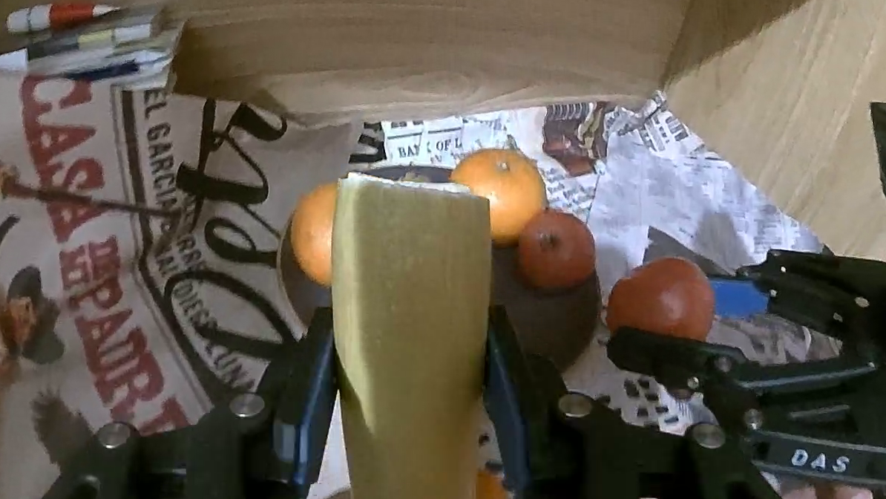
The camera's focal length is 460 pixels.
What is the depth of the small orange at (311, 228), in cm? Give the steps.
True size ~ 4.8 cm
Edges: (308, 277), (314, 188)
Size in pixels = sqrt((314 - 308)**2 + (277 - 188)**2) = 89 px
Depth = focal length * true size / size in pixels = 460 * 4.8 / 89 = 24.8 cm
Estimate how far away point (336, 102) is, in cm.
36.1
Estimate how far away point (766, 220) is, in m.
0.355
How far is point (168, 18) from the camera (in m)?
0.261
